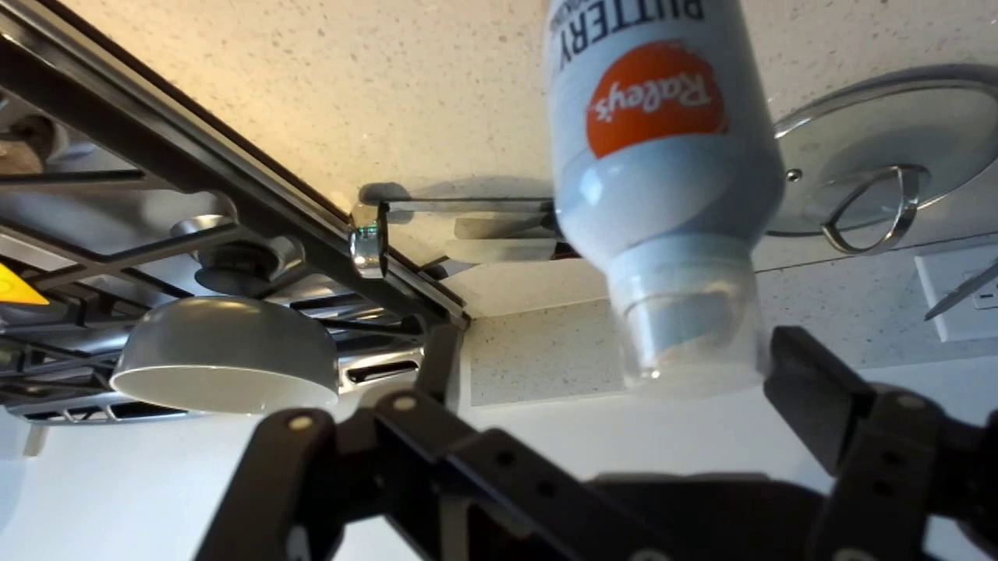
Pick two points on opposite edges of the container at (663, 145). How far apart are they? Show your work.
True size ≈ 5.1 cm
Opposite edges: (555, 203), (783, 186)
Size in the image = √((783 − 555)² + (203 − 186)²) = 229 px
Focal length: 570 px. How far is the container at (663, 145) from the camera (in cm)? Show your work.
Depth = focal length × true size / size in the image = 570 × 5.1 / 229 = 12.7 cm
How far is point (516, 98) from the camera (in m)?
0.32
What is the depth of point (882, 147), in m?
0.34
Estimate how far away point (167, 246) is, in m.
0.38
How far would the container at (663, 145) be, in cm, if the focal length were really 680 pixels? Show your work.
Depth = focal length × true size / size in the image = 680 × 5.1 / 229 = 15.1 cm
